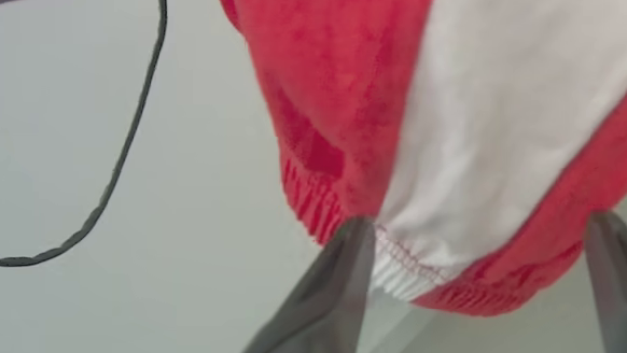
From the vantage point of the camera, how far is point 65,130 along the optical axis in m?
0.55

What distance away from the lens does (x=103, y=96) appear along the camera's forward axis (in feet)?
1.82

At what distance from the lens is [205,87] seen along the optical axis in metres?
0.58

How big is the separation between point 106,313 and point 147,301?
0.04m

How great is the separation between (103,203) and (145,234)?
0.155ft

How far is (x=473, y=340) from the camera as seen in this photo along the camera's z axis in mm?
694

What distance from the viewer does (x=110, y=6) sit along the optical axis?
1.841 feet

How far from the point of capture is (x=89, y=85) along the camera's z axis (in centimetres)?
55.3

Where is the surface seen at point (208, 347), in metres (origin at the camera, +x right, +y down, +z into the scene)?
(-0.113, 0.193, 0.639)

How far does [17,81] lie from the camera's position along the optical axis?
546 mm

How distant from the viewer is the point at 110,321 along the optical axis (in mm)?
614

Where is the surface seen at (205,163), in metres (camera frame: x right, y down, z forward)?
(-0.103, -0.013, 0.585)

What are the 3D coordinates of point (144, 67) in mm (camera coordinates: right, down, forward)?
(-151, -102, 563)

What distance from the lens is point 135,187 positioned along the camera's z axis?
1.847 ft
